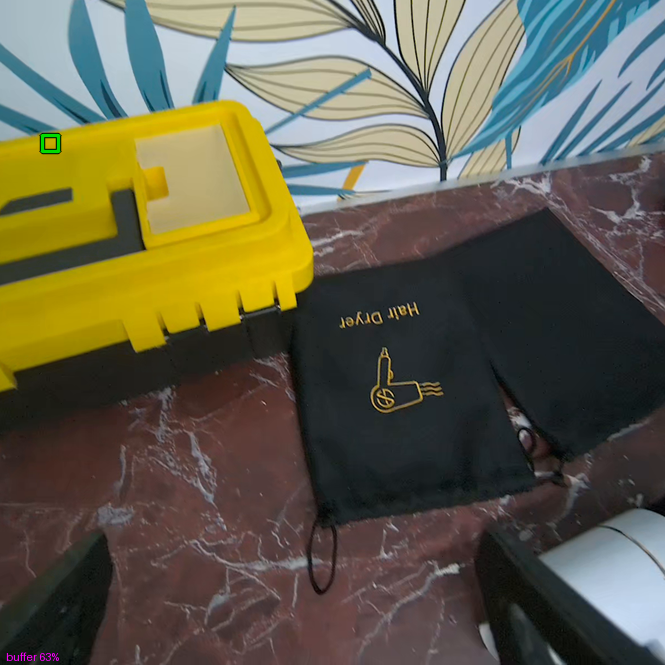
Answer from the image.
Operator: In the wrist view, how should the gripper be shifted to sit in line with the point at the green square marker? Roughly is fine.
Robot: 0.18 meters left, 0.08 meters up
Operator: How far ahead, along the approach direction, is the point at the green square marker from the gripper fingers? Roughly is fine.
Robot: 0.25 meters
